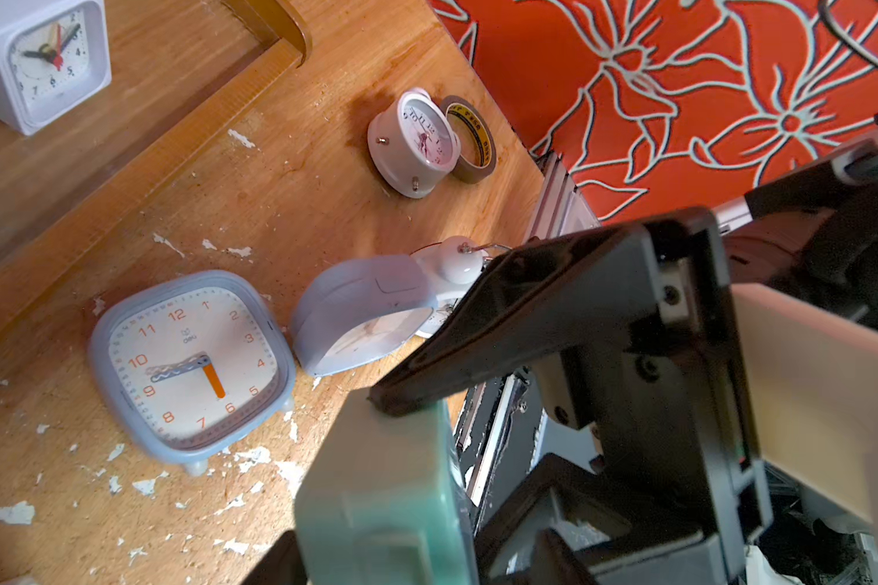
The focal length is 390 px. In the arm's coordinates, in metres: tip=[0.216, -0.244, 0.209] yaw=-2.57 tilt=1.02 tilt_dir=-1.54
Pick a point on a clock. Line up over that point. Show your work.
Clock: at (22, 41)
Going straight down, the gripper lands at: (415, 546)
Offset right in the image ~ -0.123 m
Offset up in the image ~ 0.182 m
Image right, in the arm's axes = (cos(yaw), sin(yaw)) = (cos(-2.57), sin(-2.57)) = (-0.841, -0.541)
Image up, in the arm's axes = (-sin(yaw), cos(yaw)) = (0.541, -0.841)
Move = offset right * image right + offset up * image up = -0.123 * (-0.841, -0.541) + 0.182 * (0.541, -0.841) = (0.202, -0.087) m
Goal = tip + move = (0.216, -0.244) + (0.202, -0.087) = (0.418, -0.331) m
Distance to move = sqrt(0.202**2 + (-0.087)**2) = 0.220 m
Lined up before moving (within 0.02 m)? 0.220 >= 0.02, so no
